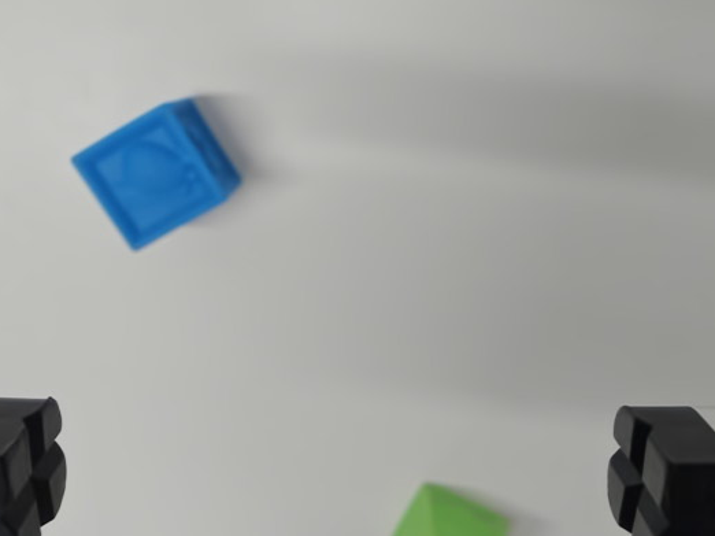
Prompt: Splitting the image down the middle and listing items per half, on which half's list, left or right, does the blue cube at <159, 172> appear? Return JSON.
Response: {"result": "left"}

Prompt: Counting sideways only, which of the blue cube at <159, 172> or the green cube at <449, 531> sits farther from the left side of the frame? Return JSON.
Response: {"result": "the green cube"}

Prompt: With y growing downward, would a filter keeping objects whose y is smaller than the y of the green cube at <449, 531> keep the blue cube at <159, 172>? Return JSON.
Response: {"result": "yes"}

